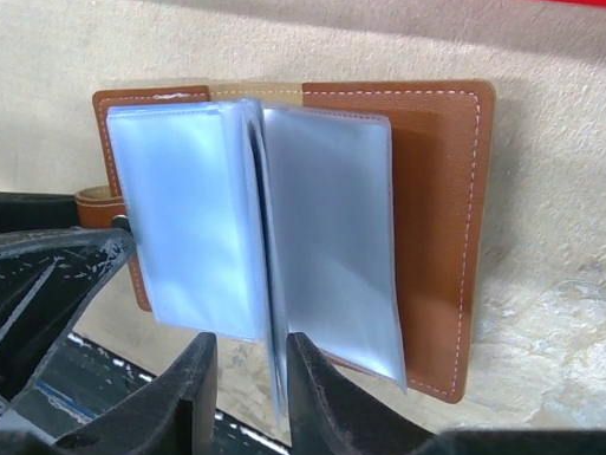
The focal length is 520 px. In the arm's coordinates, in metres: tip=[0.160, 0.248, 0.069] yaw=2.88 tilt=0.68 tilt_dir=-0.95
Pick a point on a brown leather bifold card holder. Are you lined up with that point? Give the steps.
Brown leather bifold card holder: pixel (440, 110)
Where the gripper would land, going straight down: (323, 278)
Error right in the picture ≈ 0.031 m
Error up in the picture ≈ 0.061 m
Picture right, in the arm's axes = (cos(yaw), sin(yaw)) = (cos(2.88), sin(2.88)) = (-0.966, 0.259)
Picture up, in the arm's axes = (-sin(yaw), cos(yaw)) = (-0.259, -0.966)
Move = error right * picture right + error up * picture up = 0.031 * (-0.966, 0.259) + 0.061 * (-0.259, -0.966) = (-0.046, -0.051) m
New position = tip + move = (0.160, 0.248) + (-0.046, -0.051) = (0.114, 0.197) m
Distance to move = sqrt((-0.046)^2 + (-0.051)^2) = 0.069 m
Lined up (within 0.02 m)? 0.069 >= 0.02, so no
